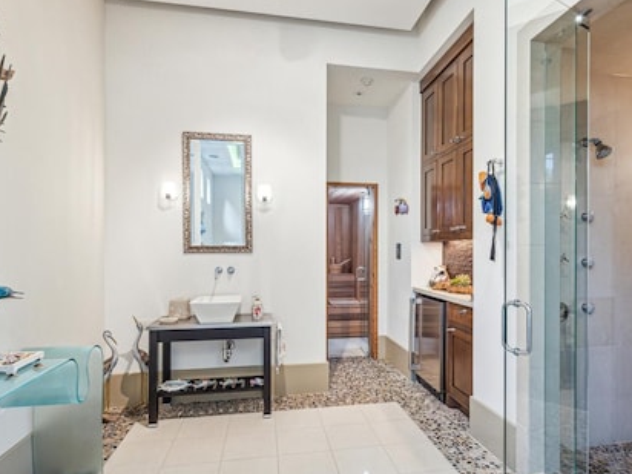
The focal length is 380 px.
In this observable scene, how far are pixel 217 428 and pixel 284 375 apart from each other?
32.0 inches

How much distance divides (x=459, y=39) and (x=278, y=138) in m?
1.79

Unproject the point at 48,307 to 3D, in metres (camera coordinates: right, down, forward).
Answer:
(-1.68, 0.45, 2.50)

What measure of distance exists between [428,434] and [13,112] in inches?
131

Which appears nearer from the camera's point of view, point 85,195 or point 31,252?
point 31,252

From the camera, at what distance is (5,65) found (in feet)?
7.10

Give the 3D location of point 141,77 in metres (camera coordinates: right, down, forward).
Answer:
(-1.53, -1.41, 3.54)

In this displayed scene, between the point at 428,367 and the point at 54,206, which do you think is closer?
the point at 54,206

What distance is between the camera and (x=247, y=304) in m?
3.61

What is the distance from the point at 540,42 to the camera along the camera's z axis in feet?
7.08

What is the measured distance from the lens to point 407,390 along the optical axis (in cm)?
361

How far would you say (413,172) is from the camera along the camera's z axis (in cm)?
407

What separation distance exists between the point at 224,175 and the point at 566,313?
2917mm

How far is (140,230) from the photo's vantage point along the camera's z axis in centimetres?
351

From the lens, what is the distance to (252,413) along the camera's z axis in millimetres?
3209

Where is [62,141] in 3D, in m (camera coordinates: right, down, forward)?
(-1.70, -0.63, 2.70)

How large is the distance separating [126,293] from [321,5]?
9.96 ft

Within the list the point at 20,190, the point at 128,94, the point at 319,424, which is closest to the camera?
the point at 20,190

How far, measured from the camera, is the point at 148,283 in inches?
138

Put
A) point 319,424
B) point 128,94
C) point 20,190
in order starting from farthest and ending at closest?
point 128,94
point 319,424
point 20,190

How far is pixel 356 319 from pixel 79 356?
14.5 ft

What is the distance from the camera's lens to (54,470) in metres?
2.31

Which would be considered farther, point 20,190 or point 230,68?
point 230,68
